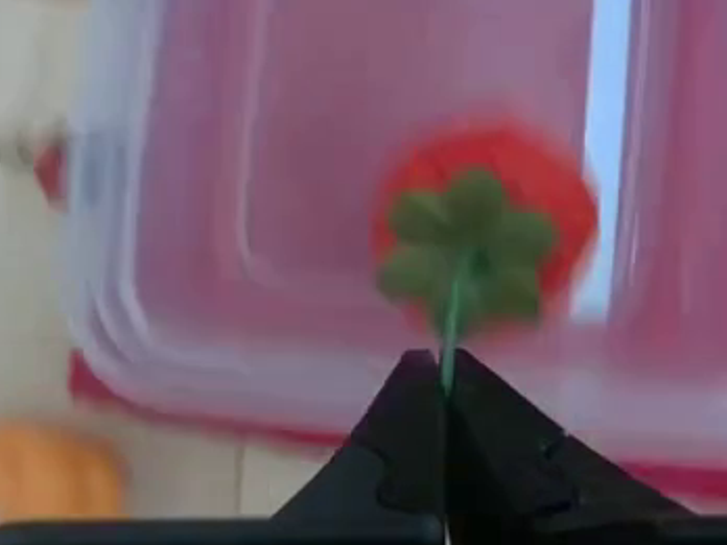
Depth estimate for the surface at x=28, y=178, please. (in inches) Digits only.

8.0

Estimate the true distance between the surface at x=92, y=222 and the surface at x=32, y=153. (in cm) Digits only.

7.3

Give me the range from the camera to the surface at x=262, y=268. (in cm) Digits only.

20.1

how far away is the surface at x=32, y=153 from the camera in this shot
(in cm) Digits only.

20.4

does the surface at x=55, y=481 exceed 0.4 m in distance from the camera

no

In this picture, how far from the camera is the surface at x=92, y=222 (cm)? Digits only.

14.9

